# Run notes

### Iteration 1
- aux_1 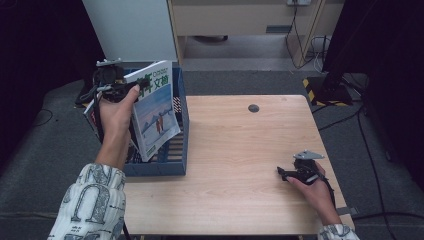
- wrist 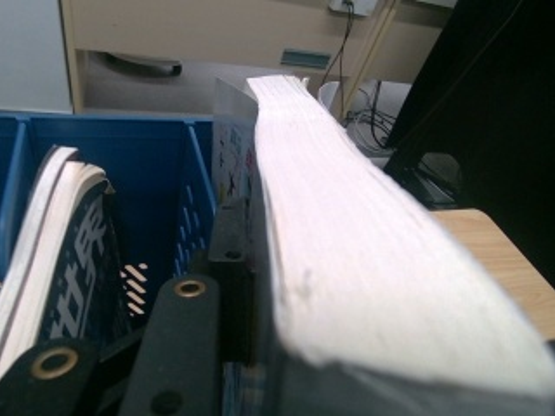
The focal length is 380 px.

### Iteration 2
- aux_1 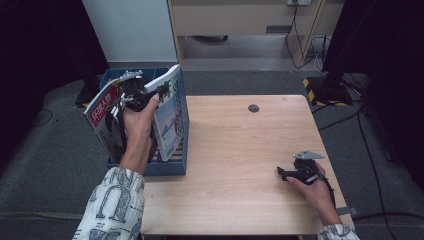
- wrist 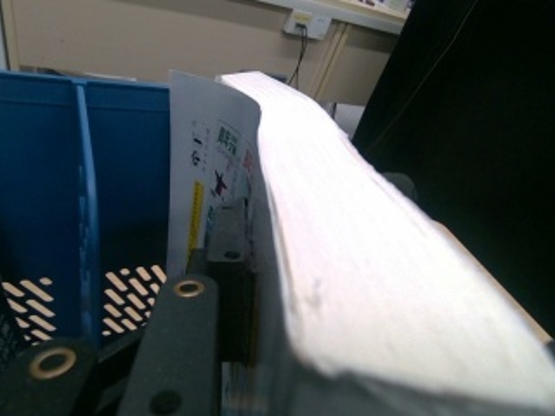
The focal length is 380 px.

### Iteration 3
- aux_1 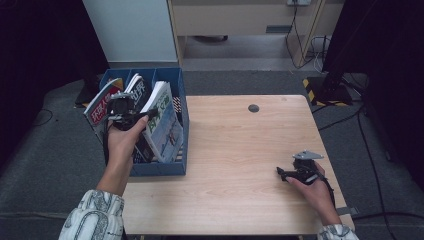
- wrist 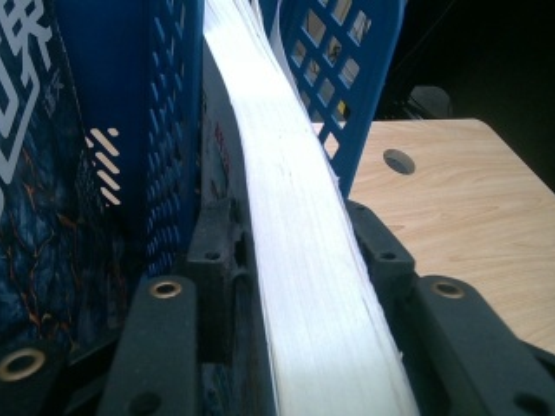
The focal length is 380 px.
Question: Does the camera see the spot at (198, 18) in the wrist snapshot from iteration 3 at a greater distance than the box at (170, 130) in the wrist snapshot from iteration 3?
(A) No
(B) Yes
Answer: A

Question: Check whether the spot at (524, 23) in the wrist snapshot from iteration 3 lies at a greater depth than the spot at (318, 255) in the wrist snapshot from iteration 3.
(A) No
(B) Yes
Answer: B

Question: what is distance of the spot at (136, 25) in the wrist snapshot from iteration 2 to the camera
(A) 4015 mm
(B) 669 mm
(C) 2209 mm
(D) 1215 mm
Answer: D

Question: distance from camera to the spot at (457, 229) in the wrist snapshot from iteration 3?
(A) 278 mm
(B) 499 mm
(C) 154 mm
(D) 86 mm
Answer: B

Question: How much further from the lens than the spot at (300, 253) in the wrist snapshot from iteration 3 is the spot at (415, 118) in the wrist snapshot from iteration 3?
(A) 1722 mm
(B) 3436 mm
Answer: A

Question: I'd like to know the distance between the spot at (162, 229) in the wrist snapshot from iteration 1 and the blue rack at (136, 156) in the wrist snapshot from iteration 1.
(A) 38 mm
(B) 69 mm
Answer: B

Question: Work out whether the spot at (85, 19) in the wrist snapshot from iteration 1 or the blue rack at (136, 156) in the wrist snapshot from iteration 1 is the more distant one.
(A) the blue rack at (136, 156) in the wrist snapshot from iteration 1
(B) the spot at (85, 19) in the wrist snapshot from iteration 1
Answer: B

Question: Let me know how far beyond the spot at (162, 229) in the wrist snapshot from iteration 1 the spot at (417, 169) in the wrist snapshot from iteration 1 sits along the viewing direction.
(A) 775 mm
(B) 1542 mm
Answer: B

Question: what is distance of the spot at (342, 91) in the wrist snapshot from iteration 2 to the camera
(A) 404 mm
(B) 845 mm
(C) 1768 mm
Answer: C

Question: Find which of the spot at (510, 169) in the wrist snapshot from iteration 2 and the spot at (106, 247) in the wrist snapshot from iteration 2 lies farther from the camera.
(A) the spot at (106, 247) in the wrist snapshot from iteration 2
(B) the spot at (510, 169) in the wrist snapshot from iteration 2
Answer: B

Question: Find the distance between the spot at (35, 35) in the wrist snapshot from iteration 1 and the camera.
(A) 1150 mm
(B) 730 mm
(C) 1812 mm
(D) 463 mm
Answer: A

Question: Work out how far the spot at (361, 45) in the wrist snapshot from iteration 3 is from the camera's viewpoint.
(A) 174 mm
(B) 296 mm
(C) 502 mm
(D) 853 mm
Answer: A

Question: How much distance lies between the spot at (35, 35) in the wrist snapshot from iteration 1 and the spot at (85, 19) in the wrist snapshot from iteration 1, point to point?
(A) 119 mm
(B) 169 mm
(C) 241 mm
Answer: B

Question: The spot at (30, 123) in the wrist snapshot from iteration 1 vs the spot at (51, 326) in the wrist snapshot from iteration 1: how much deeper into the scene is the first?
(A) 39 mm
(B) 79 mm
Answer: A

